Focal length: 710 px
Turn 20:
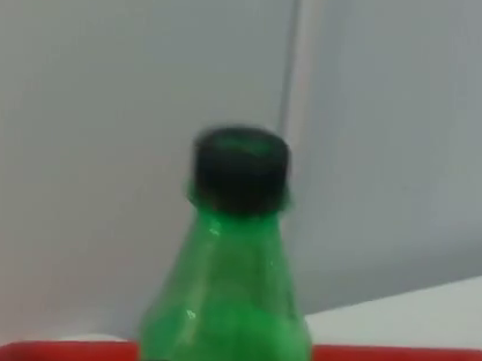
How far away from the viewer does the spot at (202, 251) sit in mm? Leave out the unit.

223

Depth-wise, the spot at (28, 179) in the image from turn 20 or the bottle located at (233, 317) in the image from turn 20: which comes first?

bottle located at (233, 317) in the image from turn 20

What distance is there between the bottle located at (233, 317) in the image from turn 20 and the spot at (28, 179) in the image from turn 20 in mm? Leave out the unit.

212

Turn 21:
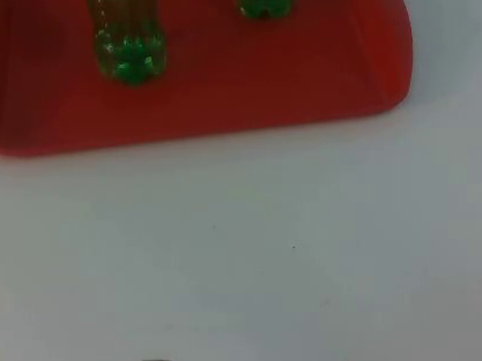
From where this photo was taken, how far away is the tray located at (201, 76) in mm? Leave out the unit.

620

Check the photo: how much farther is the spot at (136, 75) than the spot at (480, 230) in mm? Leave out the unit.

98

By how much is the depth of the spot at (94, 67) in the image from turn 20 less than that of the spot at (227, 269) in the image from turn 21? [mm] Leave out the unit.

104

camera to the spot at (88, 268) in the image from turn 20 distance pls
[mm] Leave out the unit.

449

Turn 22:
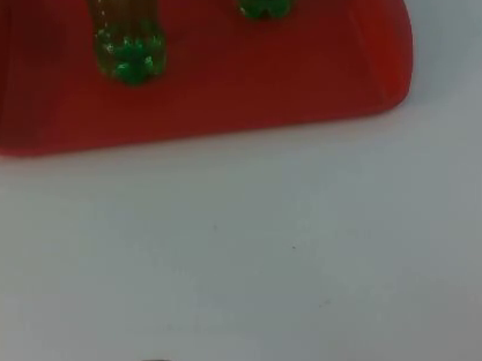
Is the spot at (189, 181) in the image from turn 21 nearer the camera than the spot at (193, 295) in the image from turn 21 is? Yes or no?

no

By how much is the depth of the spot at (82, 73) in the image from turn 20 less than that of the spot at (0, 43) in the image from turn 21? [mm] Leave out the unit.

254

